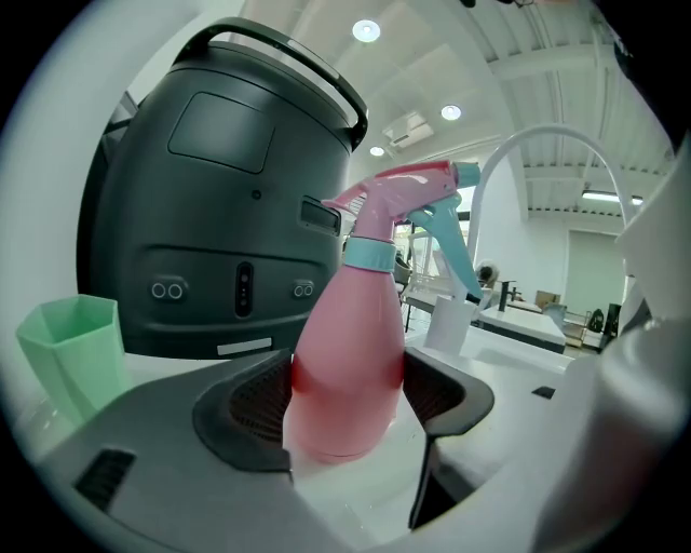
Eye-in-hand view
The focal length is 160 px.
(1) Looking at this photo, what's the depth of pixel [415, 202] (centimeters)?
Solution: about 9.0 cm
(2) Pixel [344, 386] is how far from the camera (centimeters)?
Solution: about 8.4 cm
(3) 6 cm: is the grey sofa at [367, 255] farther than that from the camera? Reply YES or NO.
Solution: The camera can't see the grey sofa from here.
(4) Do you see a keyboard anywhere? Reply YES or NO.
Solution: NO
